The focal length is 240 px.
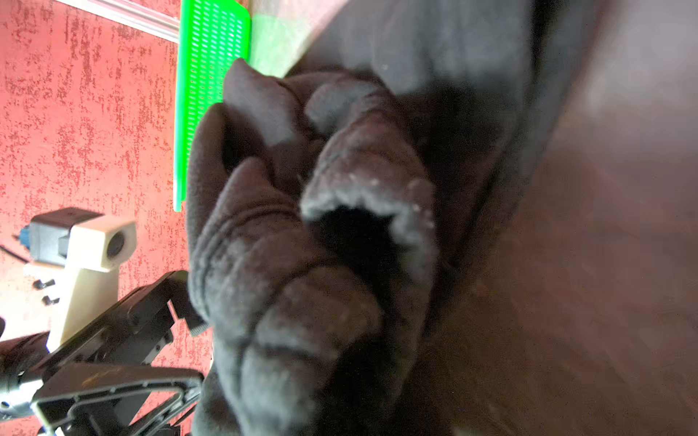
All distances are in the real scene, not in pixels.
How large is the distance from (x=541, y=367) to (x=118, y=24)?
34.55 inches

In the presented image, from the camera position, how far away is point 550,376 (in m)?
0.069

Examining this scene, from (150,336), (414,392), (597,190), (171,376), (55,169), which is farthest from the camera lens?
(55,169)

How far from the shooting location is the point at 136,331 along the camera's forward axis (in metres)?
0.204

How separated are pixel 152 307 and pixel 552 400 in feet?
0.929

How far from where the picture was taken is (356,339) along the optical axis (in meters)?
0.062

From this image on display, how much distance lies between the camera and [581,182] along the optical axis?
63mm

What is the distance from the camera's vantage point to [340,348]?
0.198ft

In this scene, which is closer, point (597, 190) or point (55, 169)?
point (597, 190)

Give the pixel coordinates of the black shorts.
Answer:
(321, 226)

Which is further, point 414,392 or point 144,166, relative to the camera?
point 144,166

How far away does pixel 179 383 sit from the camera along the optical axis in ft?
0.508

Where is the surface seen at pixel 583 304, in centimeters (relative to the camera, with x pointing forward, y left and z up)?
(6.3, -6.2, -2.3)

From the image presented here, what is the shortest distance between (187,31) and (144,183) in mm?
401

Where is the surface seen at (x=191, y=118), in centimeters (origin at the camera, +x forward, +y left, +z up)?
(36.9, 23.1, 13.1)

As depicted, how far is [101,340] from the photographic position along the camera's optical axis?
0.186 meters

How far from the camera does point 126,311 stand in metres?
0.203

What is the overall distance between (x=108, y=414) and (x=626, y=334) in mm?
244
